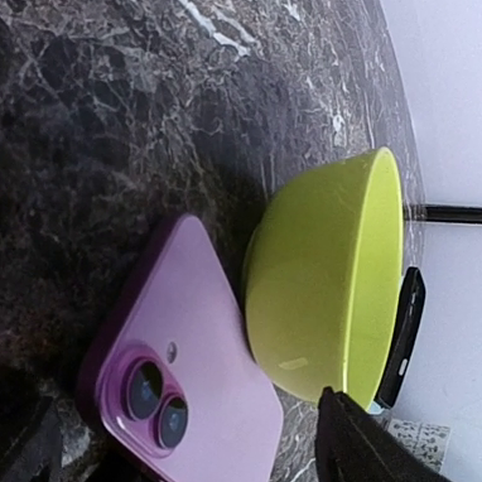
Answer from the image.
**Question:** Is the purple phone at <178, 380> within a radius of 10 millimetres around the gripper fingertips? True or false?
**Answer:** false

